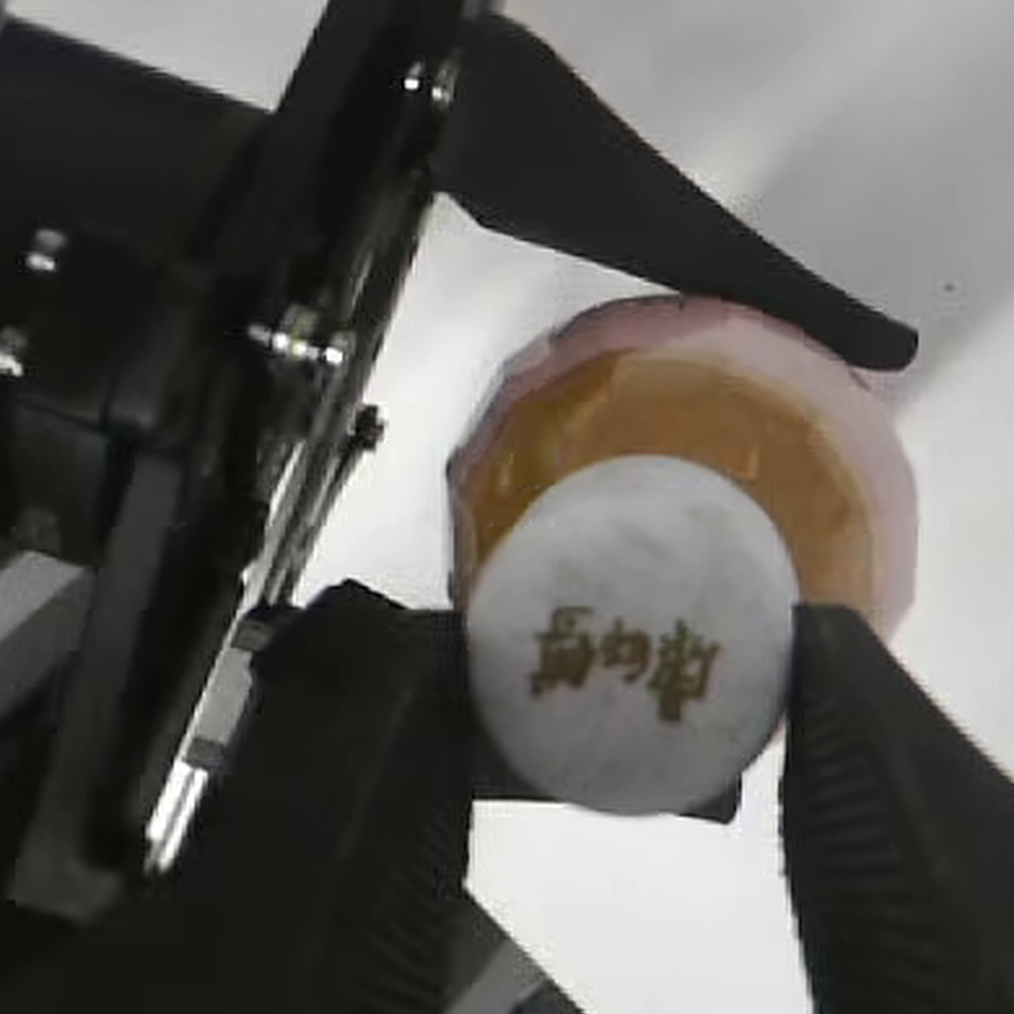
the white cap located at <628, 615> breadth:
28 millimeters
